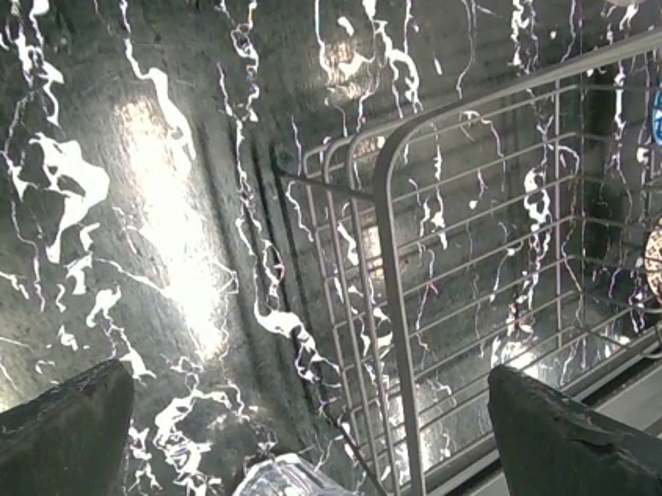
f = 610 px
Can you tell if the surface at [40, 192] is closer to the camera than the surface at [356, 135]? yes
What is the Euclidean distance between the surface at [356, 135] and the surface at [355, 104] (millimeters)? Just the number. 17
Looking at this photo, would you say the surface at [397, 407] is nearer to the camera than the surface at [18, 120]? no
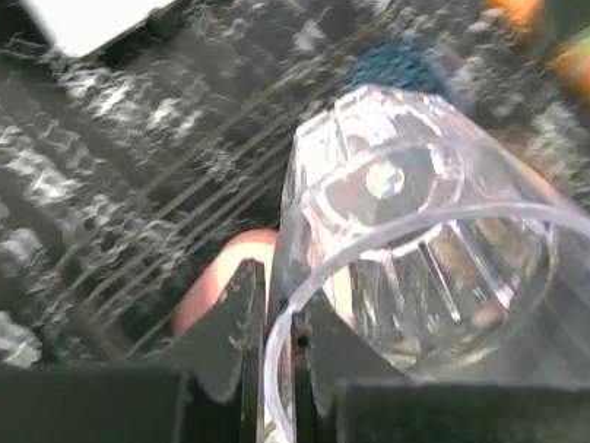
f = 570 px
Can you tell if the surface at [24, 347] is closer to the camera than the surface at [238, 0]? yes
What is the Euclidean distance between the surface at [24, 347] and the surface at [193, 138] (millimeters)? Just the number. 242
